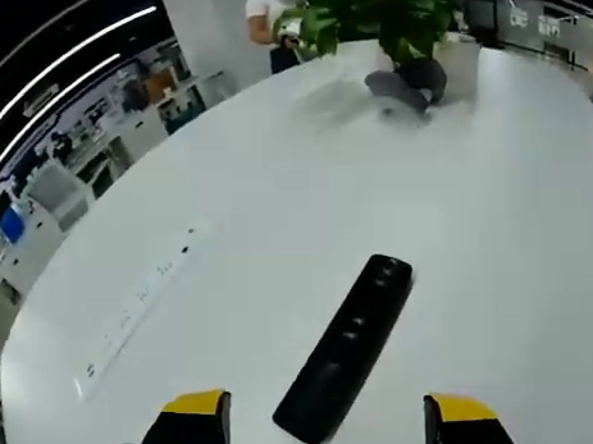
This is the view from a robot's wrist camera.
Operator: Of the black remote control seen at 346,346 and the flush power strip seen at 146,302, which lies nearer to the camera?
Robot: The closer one is the black remote control.
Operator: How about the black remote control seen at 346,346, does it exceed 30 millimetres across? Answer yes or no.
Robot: Yes
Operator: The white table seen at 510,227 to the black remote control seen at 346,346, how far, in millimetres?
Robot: About 195 millimetres, straight-line.
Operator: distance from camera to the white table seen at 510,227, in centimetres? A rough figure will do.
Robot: Maybe 23 centimetres.
